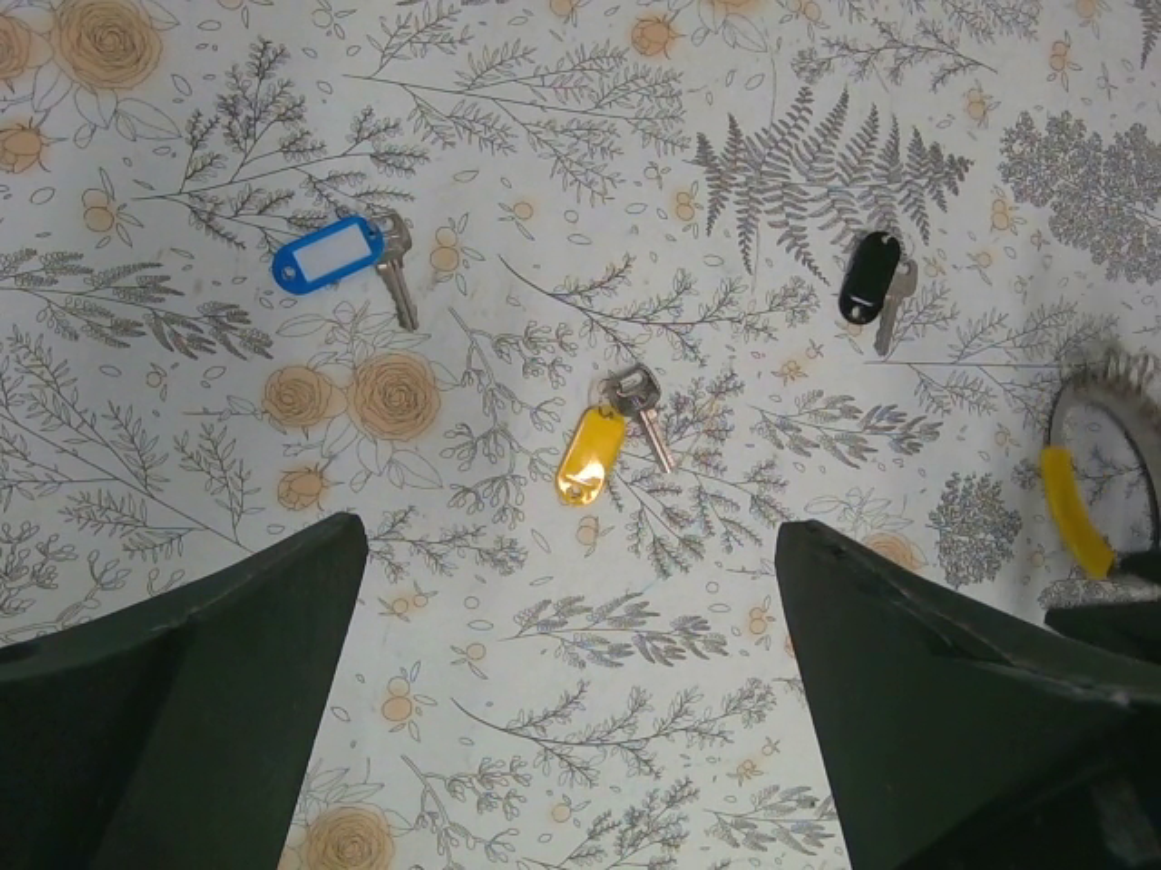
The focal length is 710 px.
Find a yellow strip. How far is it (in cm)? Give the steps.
Location: (1094, 553)
Edge pixels: (1044, 448), (1102, 577)
Span in the image = √((1102 − 1044)² + (577 − 448)²) = 141 px
Real span ≈ 8.2 cm
Depth = focal length × real span / span in the image = 710 × 8.2 / 141 = 41.3 cm
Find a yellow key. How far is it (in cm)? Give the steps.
Location: (590, 457)
Edge pixels: (569, 502), (612, 410)
Span in the image = √((612 − 569)² + (502 − 410)²) = 102 px
Real span ≈ 4.7 cm
Depth = focal length × real span / span in the image = 710 × 4.7 / 102 = 32.7 cm
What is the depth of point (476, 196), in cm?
31.5
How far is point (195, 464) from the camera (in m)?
0.293
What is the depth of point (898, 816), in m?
0.096
